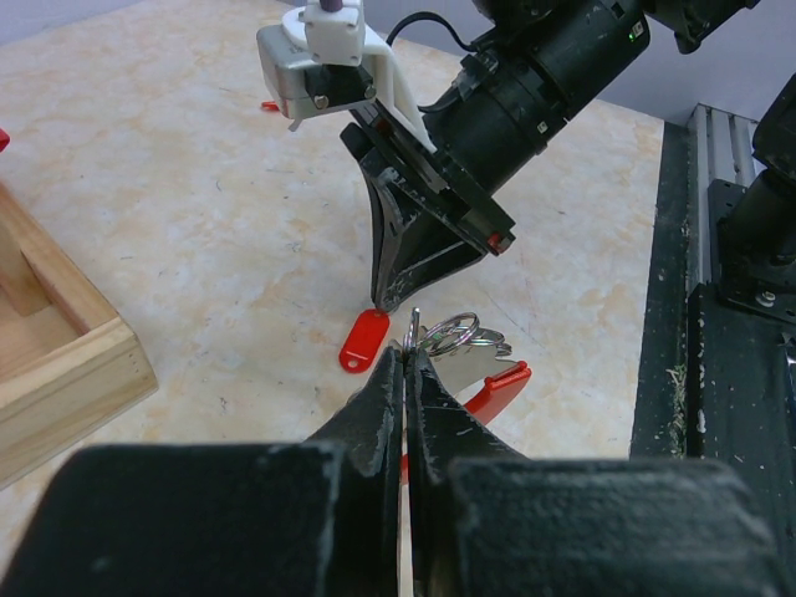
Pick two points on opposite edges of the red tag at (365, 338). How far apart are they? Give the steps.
Actual size ≈ 4.5 cm
Edges: (349, 370), (379, 311)
Size in the image = √((379 - 349)² + (370 - 311)²) = 66 px
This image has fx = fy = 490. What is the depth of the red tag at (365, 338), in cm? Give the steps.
Distance = focal length · actual size / size in the image = 490 · 4.5 / 66 = 33.4 cm
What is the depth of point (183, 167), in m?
0.422
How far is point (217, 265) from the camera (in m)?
0.350
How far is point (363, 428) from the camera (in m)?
0.086
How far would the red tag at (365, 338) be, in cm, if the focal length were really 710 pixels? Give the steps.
Distance = focal length · actual size / size in the image = 710 · 4.5 / 66 = 48.4 cm
